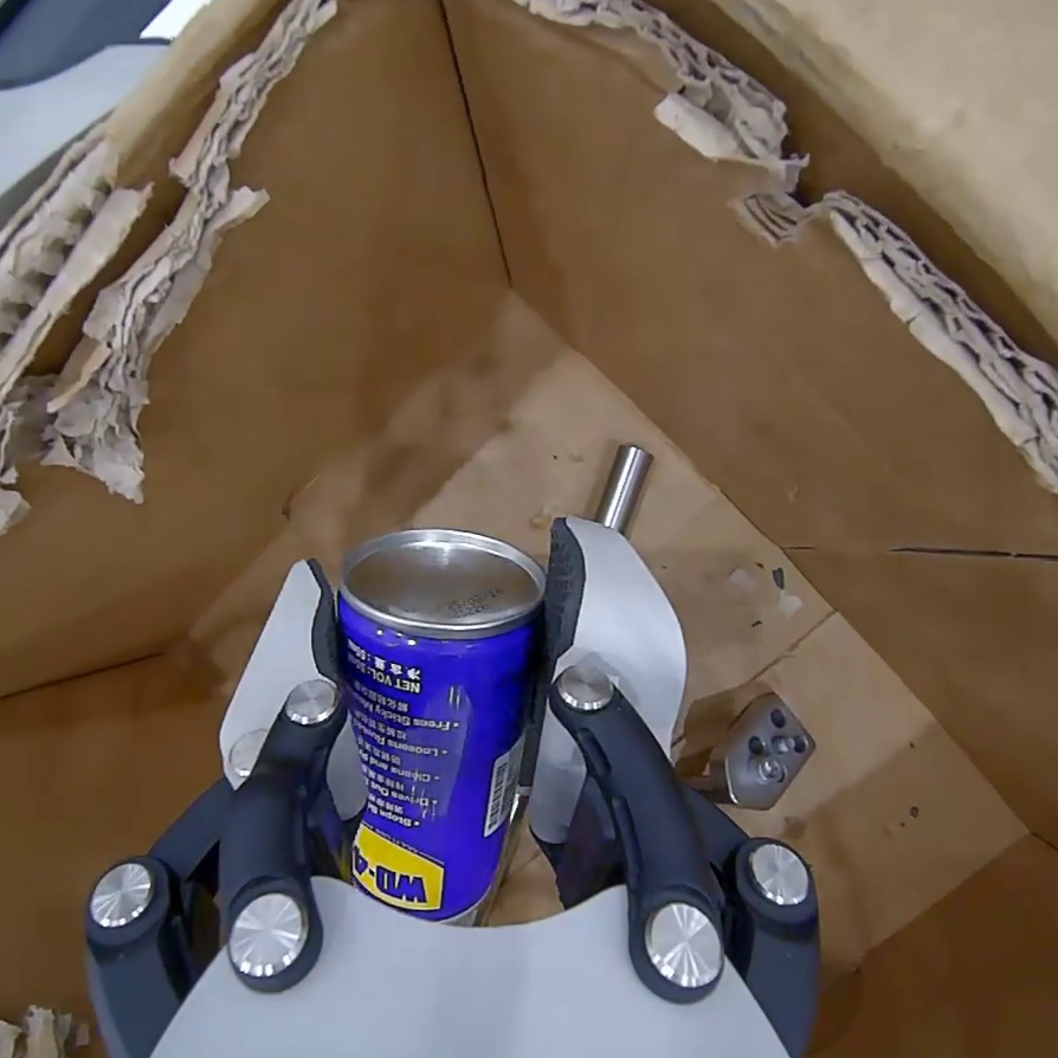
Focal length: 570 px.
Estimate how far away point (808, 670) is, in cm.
21.9
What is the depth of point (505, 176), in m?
0.139
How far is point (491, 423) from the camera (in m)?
0.232
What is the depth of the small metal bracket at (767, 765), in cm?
20.2
